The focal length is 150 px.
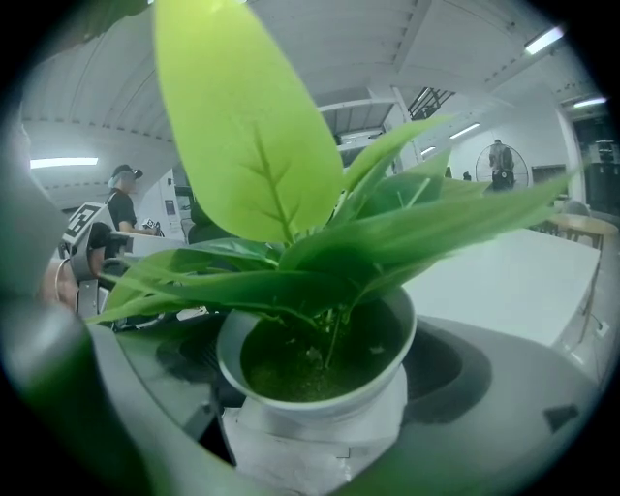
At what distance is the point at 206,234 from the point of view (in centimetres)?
73.5

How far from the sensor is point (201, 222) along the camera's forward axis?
73.9cm
